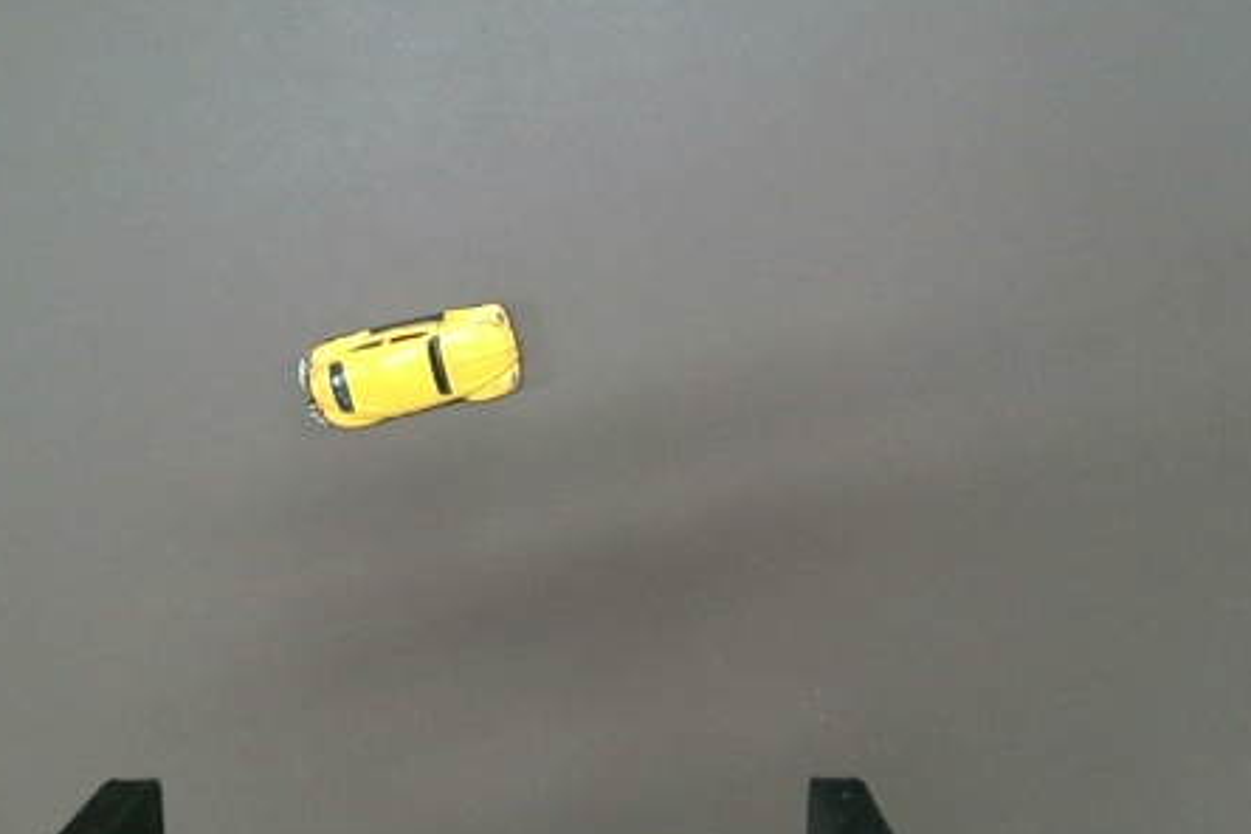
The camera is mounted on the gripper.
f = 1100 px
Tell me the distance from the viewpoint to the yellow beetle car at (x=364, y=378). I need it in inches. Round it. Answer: Depth: 21 in.
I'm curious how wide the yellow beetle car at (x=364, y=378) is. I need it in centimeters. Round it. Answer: roughly 5 cm
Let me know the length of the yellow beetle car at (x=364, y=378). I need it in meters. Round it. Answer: around 0.11 m
